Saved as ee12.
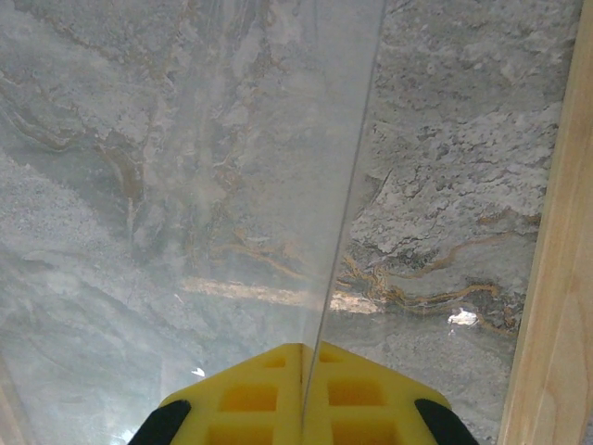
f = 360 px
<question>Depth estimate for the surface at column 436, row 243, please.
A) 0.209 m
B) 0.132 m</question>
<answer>B)</answer>
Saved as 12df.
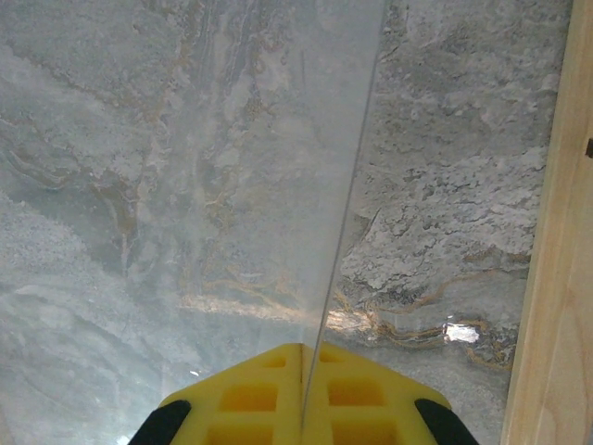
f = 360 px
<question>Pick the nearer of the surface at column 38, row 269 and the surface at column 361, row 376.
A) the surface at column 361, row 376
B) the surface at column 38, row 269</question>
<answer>A)</answer>
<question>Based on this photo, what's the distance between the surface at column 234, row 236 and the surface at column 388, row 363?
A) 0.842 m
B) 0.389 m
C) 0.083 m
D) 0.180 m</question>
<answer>C)</answer>
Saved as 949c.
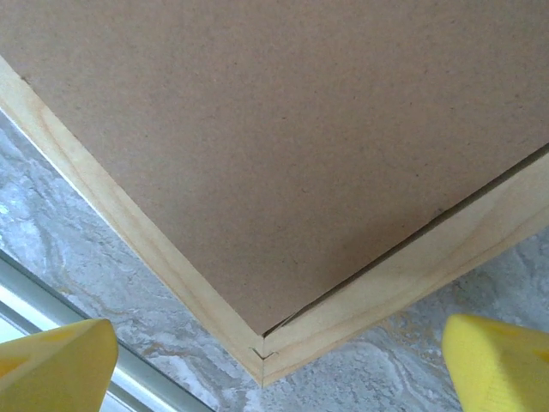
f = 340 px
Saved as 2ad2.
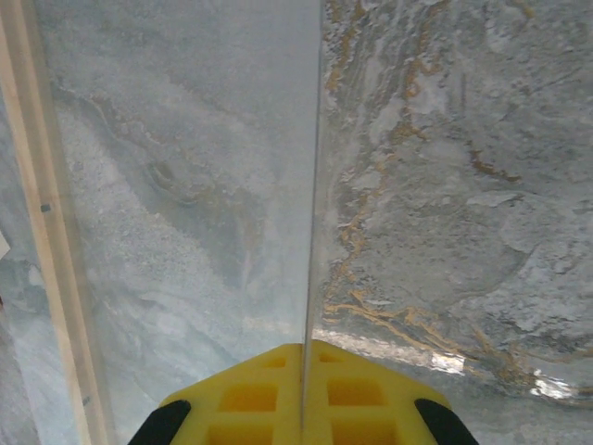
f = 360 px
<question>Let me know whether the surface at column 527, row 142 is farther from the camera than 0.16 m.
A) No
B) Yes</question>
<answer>A)</answer>
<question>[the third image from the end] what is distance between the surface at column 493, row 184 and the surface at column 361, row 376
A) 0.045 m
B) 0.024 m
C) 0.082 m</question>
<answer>C)</answer>
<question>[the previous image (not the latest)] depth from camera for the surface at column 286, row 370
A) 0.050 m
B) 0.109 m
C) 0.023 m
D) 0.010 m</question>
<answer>B)</answer>
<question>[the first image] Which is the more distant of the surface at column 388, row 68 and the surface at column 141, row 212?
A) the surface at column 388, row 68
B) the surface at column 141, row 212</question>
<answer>B)</answer>
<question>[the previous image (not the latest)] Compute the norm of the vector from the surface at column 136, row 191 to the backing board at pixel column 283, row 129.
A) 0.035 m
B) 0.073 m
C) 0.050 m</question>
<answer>C)</answer>
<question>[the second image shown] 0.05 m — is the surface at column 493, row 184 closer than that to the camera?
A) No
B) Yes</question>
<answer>A)</answer>
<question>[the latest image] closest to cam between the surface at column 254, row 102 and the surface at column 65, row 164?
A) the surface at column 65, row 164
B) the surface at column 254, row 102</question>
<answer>B)</answer>
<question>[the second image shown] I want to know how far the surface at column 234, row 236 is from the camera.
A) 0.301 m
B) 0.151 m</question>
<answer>B)</answer>
